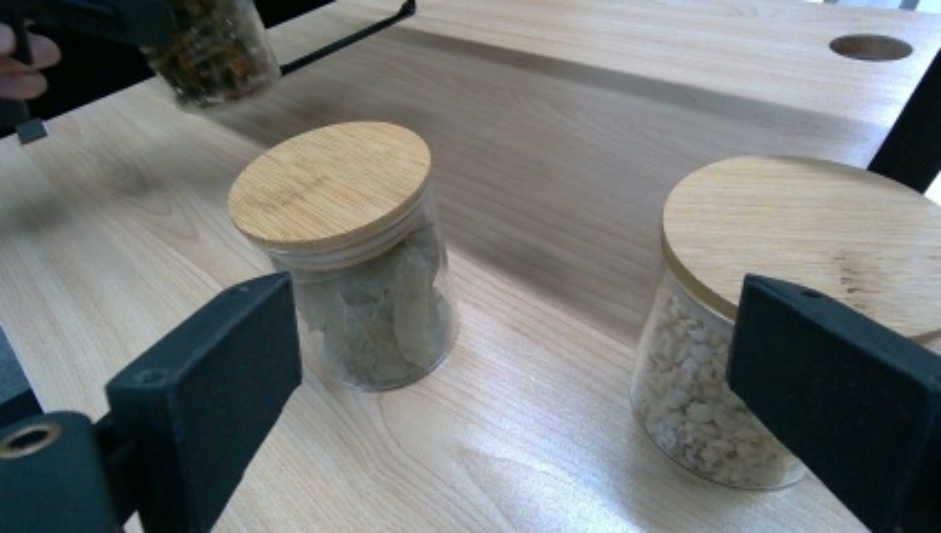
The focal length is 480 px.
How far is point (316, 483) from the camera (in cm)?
17.2
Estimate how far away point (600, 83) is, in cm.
36.2
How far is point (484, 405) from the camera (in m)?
0.186
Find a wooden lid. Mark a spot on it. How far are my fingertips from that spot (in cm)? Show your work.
Where the fingertips would meet: at (507, 294), depth ≈ 11.2 cm
Wooden lid: at (334, 183), depth ≈ 15.4 cm
Ahead = object depth - fingertip depth = 15.4 - 11.2 = 4.2 cm
Right of the fingertips ≈ -5.2 cm
Down from the fingertips ≈ -3.3 cm
Straight-line distance = sqrt(ahead^2 + right^2 + down^2) = sqrt(4.2^2 + (-5.2)^2 + (-3.3)^2) = 7.5 cm
